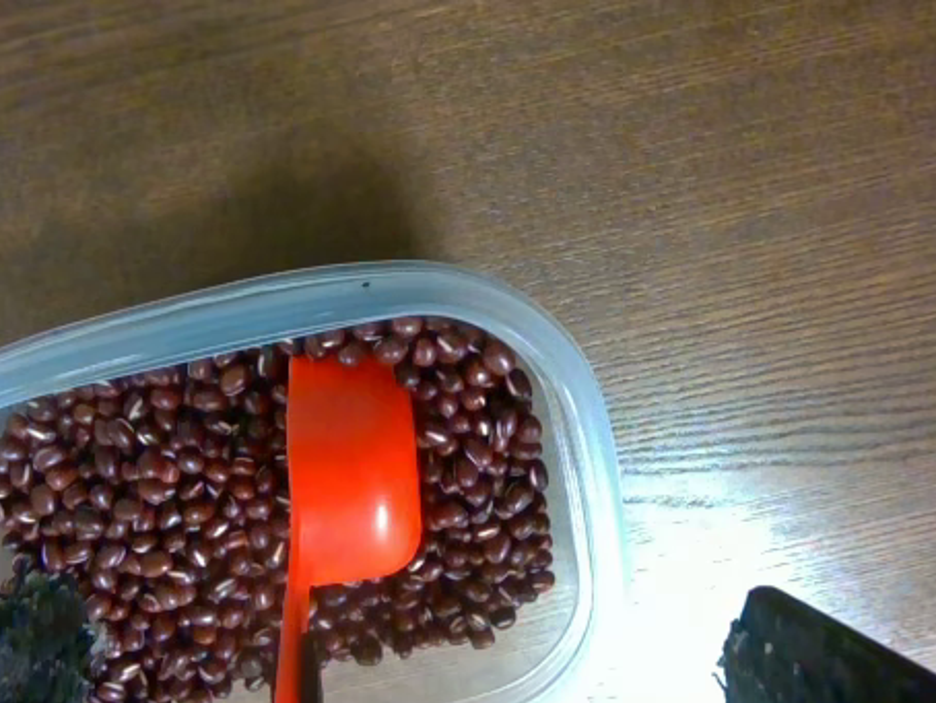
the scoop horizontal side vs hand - left
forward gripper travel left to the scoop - 5 cm
